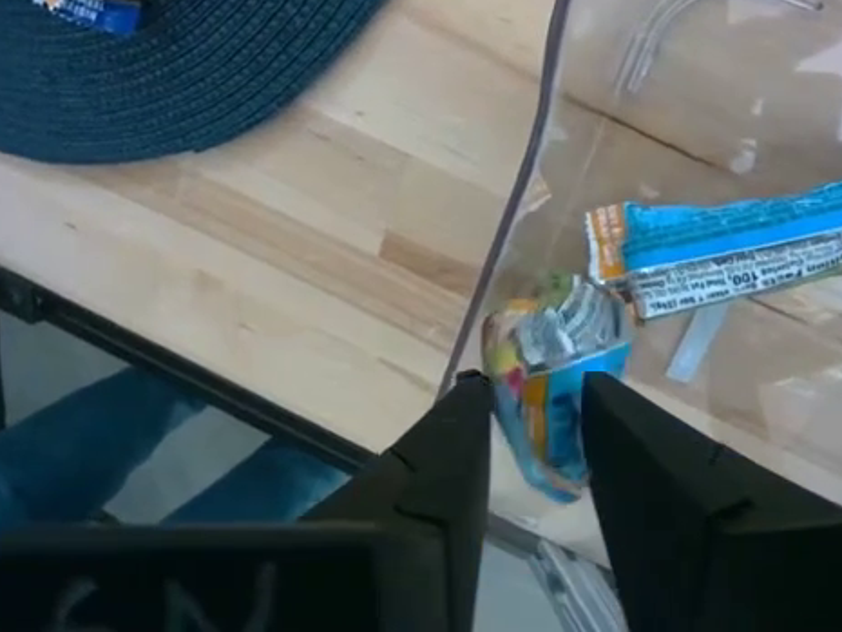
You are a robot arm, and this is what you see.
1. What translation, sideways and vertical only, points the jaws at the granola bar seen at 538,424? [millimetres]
2 mm left and 2 mm down, roughly.
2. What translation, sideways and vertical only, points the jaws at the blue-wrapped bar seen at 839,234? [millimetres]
82 mm right and 18 mm up, roughly.
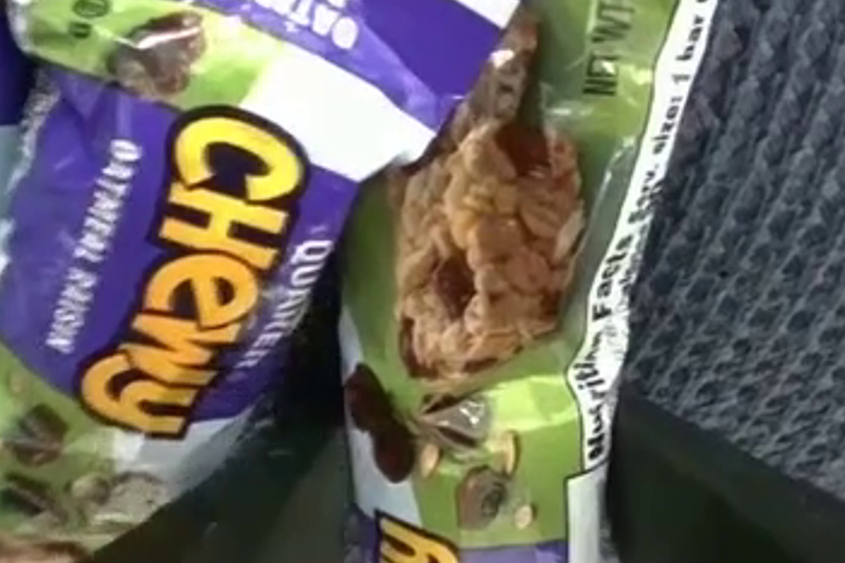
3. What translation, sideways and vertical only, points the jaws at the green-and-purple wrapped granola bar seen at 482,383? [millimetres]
4 mm left and 19 mm up, roughly.
